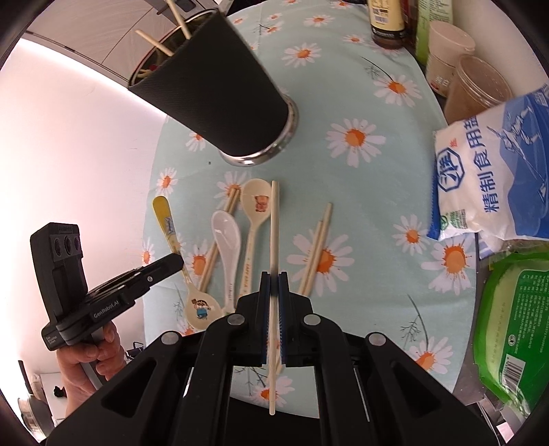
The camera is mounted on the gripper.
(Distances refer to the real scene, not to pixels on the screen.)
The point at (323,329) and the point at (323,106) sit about 239 mm from each other.
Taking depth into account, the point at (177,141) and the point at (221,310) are 287 mm apart.
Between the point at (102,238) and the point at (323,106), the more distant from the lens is the point at (102,238).
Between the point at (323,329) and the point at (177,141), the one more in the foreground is the point at (323,329).
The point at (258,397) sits 197 mm from the camera.
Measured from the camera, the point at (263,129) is 206 mm away.
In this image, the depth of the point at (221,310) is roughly 228 mm.
